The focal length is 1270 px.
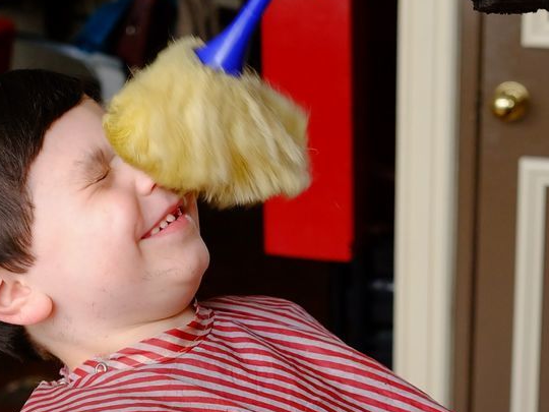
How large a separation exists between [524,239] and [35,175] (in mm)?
1574

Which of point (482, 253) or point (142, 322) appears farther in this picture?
point (482, 253)

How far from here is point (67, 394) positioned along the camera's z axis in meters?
1.39

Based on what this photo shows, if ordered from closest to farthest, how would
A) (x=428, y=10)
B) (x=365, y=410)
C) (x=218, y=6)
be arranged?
(x=365, y=410) → (x=428, y=10) → (x=218, y=6)

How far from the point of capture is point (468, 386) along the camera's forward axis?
112 inches

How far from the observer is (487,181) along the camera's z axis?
8.85 ft

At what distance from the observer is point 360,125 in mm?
2899

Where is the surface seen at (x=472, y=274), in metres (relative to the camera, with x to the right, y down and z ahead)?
(0.43, 0.15, 2.76)

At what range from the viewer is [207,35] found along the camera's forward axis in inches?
217

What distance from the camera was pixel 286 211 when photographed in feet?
9.51

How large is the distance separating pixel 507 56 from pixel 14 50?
11.6 ft

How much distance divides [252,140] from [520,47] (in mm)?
1472

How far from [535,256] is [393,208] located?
72cm

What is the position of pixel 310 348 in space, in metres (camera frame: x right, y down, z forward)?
(0.04, 0.17, 1.52)

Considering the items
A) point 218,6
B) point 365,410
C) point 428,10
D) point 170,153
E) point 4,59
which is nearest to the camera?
point 170,153

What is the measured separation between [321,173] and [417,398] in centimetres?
143

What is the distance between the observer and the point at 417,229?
276cm

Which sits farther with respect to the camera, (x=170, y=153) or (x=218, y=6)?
(x=218, y=6)

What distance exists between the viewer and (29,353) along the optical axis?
5.03ft

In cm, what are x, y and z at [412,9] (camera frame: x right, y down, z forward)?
(29, -41, 266)

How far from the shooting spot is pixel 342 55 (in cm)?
281

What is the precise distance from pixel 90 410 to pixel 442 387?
1627mm

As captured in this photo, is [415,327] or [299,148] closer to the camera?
[299,148]
